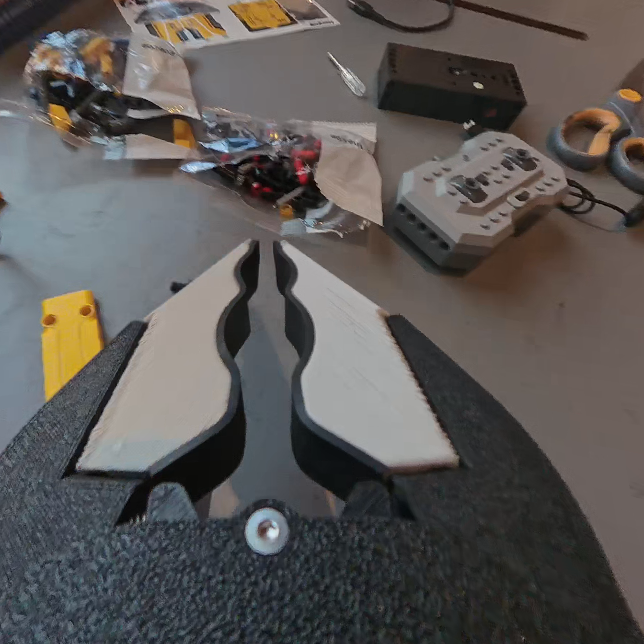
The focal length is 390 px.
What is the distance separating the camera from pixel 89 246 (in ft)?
0.638

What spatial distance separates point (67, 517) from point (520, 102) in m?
0.356

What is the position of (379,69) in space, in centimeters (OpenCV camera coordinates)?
(4.6, -21.3, 31.2)

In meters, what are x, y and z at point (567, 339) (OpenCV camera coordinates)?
(0.129, 0.007, 0.230)

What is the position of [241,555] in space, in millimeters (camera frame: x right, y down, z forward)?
(-11, 29, 52)

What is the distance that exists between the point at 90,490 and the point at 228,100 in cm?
29.3

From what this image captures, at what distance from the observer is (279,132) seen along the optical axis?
9.89 inches

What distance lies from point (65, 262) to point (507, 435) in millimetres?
209

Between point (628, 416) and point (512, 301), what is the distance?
0.073m

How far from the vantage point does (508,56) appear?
0.374 meters

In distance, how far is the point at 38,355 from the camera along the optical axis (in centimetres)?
16.5

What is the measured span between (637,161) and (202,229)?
1.101 feet

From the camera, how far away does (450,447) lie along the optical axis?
0.240ft

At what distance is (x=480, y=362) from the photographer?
0.698 ft

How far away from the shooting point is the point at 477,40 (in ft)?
1.247

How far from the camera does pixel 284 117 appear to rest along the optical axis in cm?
27.4

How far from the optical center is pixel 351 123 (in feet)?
0.897
